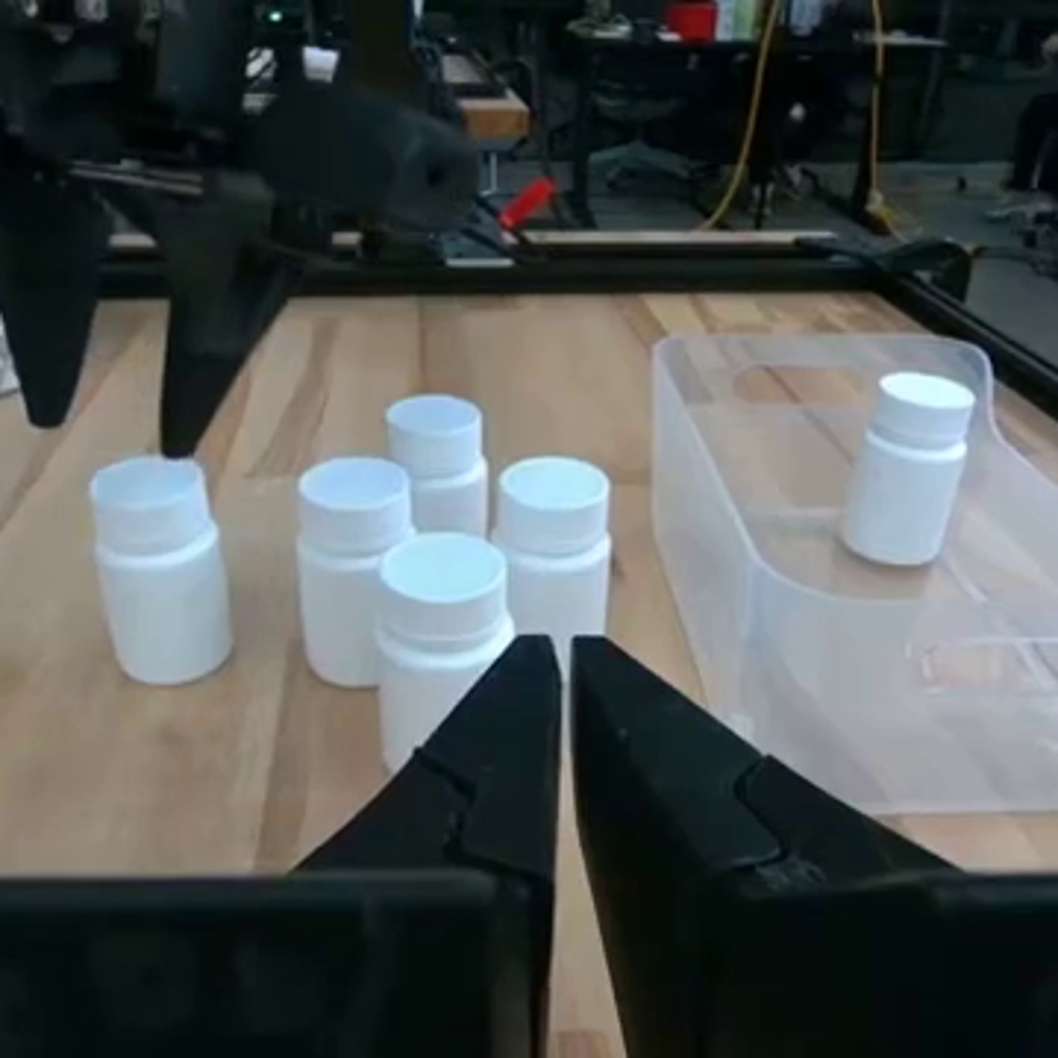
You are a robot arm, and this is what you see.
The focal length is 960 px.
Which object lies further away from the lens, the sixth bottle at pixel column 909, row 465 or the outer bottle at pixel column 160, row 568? It's the sixth bottle.
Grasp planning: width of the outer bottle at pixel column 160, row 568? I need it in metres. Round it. I'd estimate 0.04 m.
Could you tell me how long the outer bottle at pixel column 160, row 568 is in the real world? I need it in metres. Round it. 0.08 m or so.
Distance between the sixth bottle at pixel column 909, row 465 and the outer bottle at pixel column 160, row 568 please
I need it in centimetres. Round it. Estimated: 27 cm.
